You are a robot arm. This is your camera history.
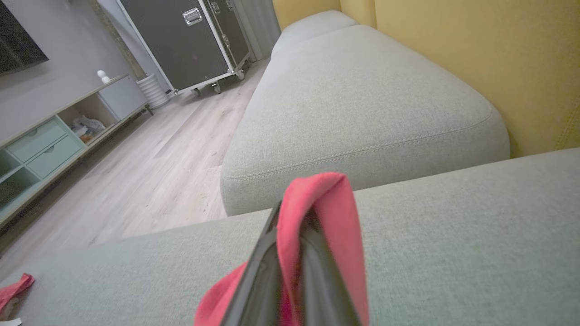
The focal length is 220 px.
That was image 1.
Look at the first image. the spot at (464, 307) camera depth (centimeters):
14.7
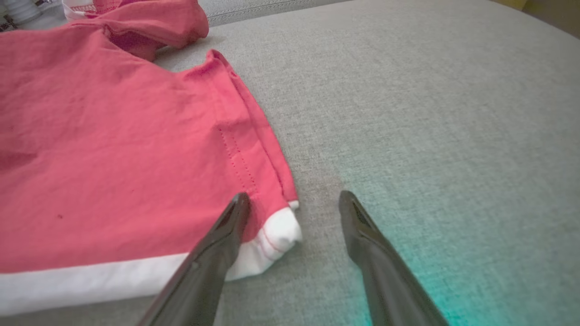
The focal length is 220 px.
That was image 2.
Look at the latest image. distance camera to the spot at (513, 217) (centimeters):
9.2
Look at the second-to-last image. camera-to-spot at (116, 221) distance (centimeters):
111.3
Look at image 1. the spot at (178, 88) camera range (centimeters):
228.4
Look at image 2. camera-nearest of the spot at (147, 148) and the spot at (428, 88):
spot at (147, 148)
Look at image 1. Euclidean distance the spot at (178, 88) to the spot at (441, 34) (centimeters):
239.6
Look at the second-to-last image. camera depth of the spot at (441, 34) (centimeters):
53.9
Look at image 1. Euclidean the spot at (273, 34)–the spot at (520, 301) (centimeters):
336.4
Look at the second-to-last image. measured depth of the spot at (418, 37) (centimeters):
66.1
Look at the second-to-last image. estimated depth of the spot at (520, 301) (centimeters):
14.0
